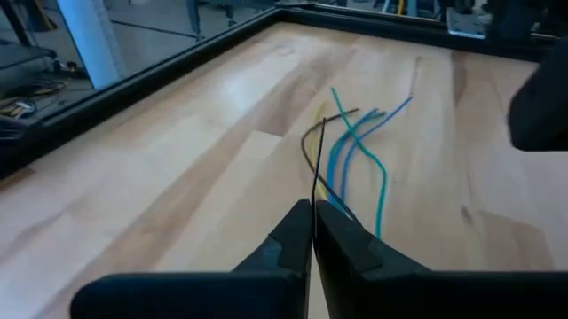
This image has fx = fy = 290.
Does the gap between the lens and the surface at <261, 162> exceed 20 in?
A: No
B: Yes
A
What's the camera depth reading for the surface at <119, 94>?
A: 7 in
B: 26 in
C: 11 in
D: 17 in
C
In this picture, how far from the camera is the surface at <140, 129>?
A: 6 in
B: 3 in
C: 10 in
D: 16 in
C
Is the surface at <13, 173> less than 4 in from the camera?
A: Yes
B: No
B
Could you tell me how far apart the surface at <140, 129> and the surface at <119, 94> really are?
A: 6 in
B: 4 in
C: 2 in
C
which is deeper the surface at <208, 262> or the surface at <537, 39>
A: the surface at <537, 39>
B: the surface at <208, 262>
A
